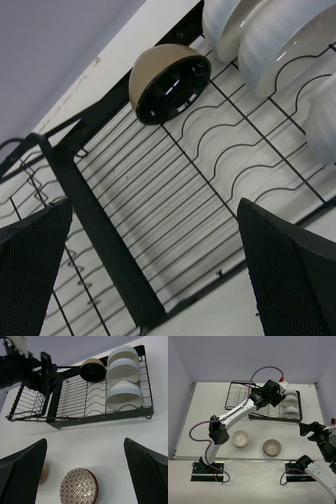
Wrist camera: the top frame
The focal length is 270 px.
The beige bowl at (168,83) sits 36.5 centimetres from the camera.
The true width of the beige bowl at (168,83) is 10.1 centimetres.
